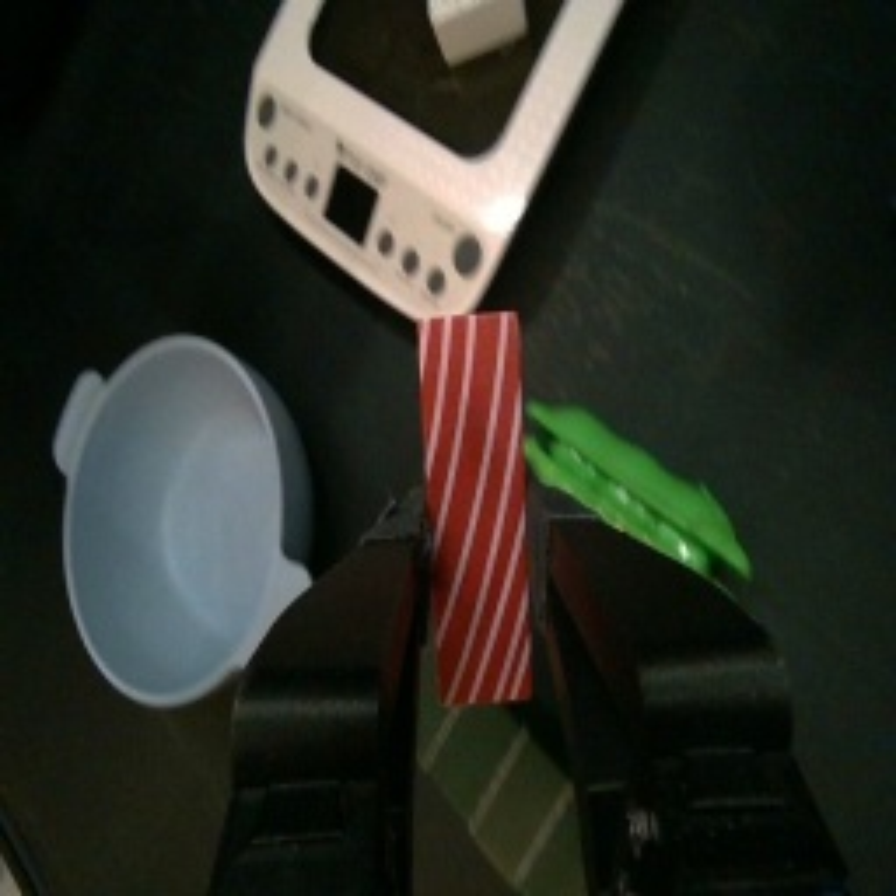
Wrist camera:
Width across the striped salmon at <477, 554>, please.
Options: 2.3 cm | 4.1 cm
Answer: 2.3 cm
